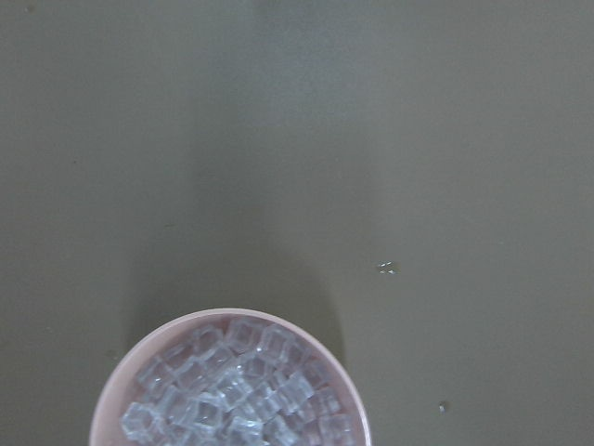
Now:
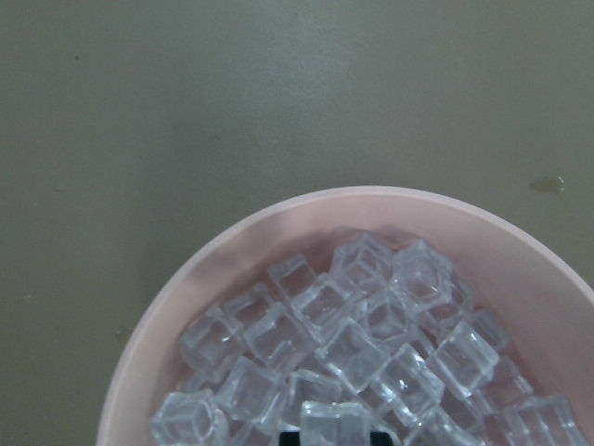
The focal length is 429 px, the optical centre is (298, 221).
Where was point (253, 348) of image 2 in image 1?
[178, 380]
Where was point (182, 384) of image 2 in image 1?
[139, 397]
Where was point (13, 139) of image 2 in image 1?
[36, 220]
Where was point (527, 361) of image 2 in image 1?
[335, 393]
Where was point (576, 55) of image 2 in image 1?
[427, 169]
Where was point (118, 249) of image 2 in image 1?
[107, 299]
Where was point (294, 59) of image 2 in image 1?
[227, 167]
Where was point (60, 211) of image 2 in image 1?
[70, 271]
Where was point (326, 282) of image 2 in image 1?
[221, 344]
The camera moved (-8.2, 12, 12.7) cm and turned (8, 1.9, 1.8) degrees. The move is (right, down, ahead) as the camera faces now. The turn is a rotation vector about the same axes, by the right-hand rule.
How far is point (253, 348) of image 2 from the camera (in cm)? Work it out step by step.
In image 1: (178, 380)
Lens distortion: small
Corrected for the turn = (178, 380) rotated by (-8, -1.9, -1.8) degrees = (160, 459)
Parallax in y = 459 − 348 = 111 px
Pixels from centre = 459 − 221 = 238 px
Depth = (focal length × move down − pixels from centre × move ahead) ÷ parallax = (429 × 12 − 238 × 12.7) ÷ 111 = (5148 − 3022.6) ÷ 111 = 2125.4 ÷ 111 = 19.1 cm
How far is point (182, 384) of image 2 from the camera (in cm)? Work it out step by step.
In image 1: (139, 397)
Lens distortion: small
Corrected for the turn = (139, 397) rotated by (-8, -1.9, -1.8) degrees = (117, 481)
Parallax in y = 481 − 384 = 97 px
Pixels from centre = 481 − 221 = 260 px
Depth = (focal length × move down − pixels from centre × move ahead) ÷ parallax = (429 × 12 − 260 × 12.7) ÷ 97 = (5148 − 3302) ÷ 97 = 1846 ÷ 97 = 19.0 cm
